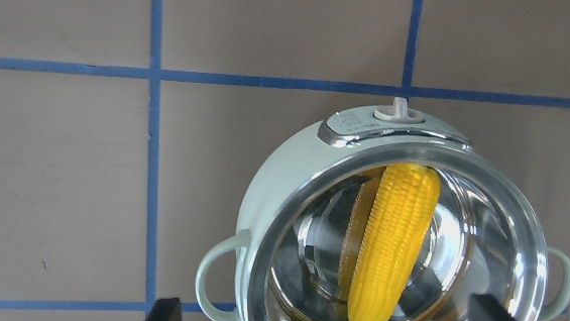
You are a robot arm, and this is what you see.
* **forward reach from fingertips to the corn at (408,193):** 21.1 centimeters
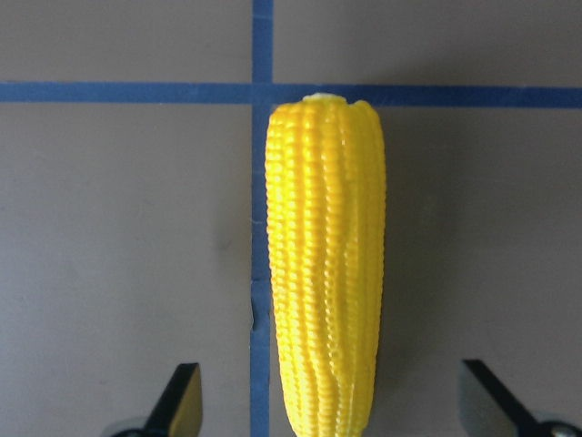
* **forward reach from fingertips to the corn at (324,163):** 0.9 centimeters
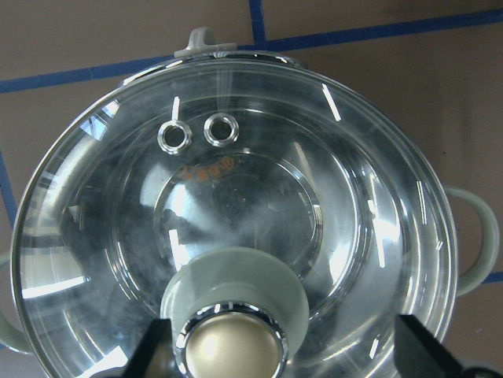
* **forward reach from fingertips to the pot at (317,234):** 8.8 centimeters
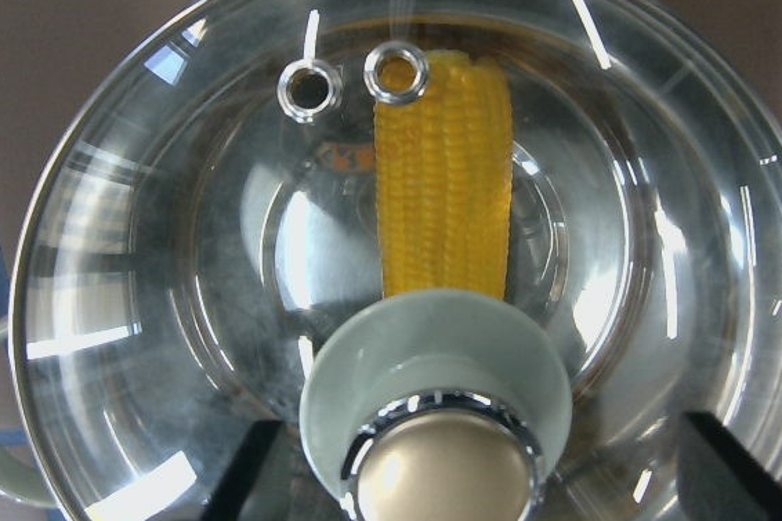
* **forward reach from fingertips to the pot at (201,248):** 7.4 centimeters
